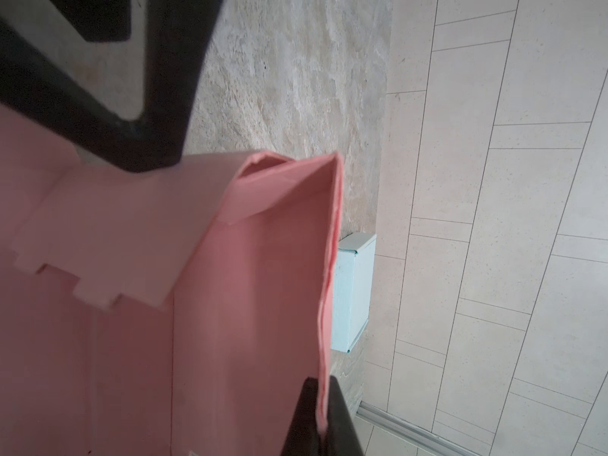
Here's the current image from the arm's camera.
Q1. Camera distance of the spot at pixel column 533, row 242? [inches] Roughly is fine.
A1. 19 in

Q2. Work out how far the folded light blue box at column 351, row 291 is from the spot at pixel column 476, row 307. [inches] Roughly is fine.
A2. 15 in

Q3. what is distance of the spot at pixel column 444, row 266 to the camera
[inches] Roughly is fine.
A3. 22 in

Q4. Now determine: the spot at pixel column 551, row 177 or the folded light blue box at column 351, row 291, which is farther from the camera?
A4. the spot at pixel column 551, row 177

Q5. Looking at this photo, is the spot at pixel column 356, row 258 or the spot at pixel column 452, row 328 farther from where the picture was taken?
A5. the spot at pixel column 452, row 328

